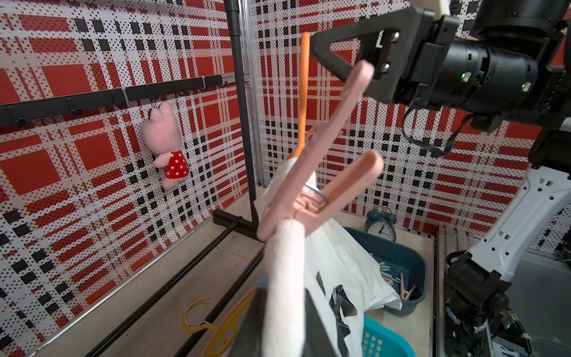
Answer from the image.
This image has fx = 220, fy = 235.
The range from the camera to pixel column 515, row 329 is 46.9 cm.
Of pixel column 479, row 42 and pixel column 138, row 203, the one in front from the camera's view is pixel column 479, row 42.
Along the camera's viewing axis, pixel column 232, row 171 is 96.1 cm out.
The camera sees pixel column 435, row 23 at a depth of 16.9 cm.
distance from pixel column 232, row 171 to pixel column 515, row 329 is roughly 91.3 cm
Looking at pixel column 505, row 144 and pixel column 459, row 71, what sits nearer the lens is pixel column 459, row 71.
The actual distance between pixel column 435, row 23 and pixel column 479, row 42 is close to 9.0 cm.
